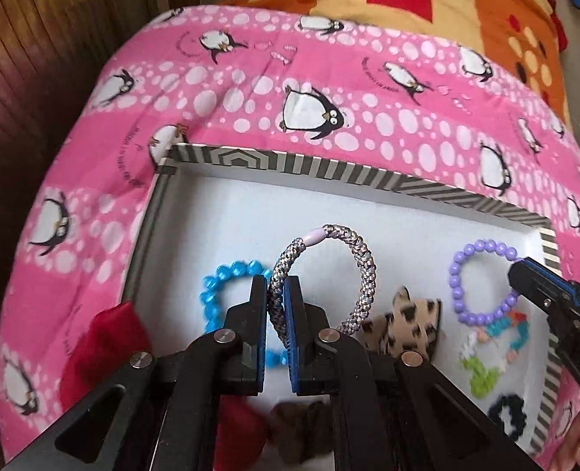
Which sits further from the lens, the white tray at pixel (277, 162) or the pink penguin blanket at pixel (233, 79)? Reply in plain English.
Checking the pink penguin blanket at pixel (233, 79) against the white tray at pixel (277, 162), the farther from the camera turns out to be the pink penguin blanket.
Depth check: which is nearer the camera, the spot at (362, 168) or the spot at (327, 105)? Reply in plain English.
Of the spot at (362, 168) and the spot at (327, 105), the shallower in depth is the spot at (362, 168).
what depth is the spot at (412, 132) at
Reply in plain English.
The z-distance from the camera to the spot at (412, 132) is 20 centimetres.
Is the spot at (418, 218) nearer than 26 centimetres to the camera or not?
yes
